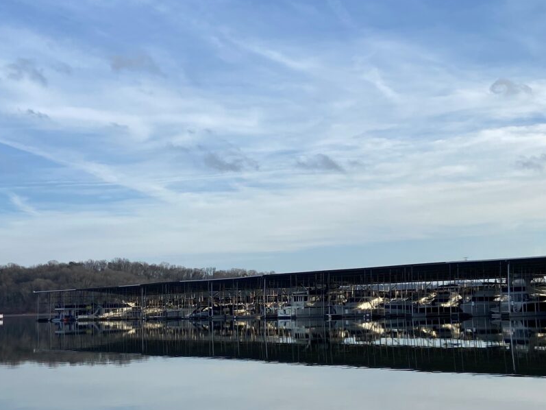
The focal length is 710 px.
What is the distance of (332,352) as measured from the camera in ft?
161

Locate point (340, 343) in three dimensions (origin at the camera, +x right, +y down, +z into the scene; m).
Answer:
(5.53, 11.51, 58.01)

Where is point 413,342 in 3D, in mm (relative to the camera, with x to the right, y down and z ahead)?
(11257, 11082, 56528)

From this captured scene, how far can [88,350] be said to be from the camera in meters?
56.6

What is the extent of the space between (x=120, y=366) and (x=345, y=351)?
53.0ft

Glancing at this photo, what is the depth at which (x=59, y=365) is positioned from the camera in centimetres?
4275

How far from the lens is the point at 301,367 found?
38.5m

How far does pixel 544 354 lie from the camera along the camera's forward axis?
42.7 m

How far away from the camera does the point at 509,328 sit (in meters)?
74.1

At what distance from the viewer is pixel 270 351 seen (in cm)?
5167

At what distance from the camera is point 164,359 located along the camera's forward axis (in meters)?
46.1

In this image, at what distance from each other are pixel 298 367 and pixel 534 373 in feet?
40.3

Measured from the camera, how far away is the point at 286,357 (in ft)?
149

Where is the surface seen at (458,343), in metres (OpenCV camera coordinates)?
(14.12, 10.56, 53.68)
